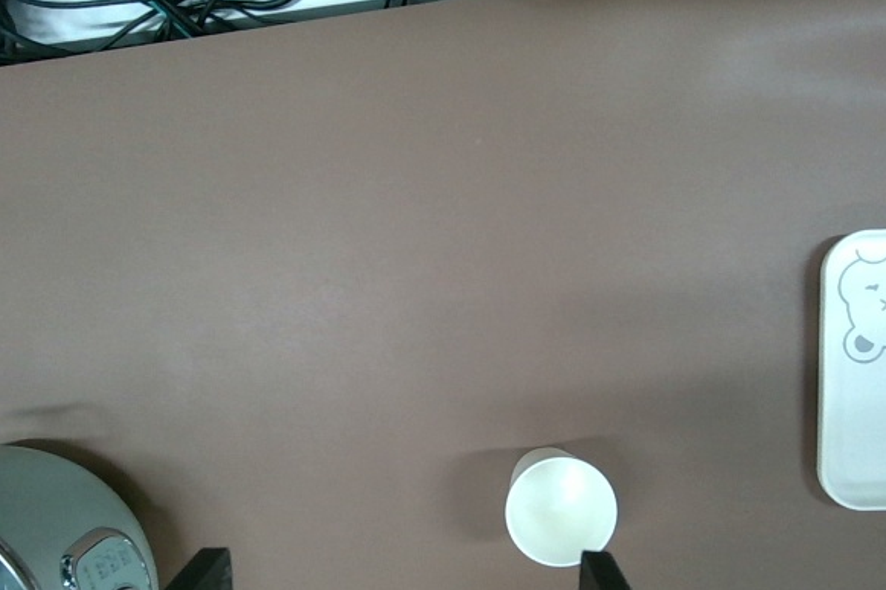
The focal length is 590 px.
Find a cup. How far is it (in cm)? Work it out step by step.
Pixel: (581, 519)
Endpoints: (534, 560), (583, 461)
Size in the image = sqrt((583 - 534)^2 + (560 - 461)^2) = 110 px
Real size: about 7.9 cm
Depth = focal length * real size / size in the image = 590 * 7.9 / 110 = 42.4 cm
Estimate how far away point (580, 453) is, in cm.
48.8
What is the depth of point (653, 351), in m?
0.479
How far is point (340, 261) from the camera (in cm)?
48.7
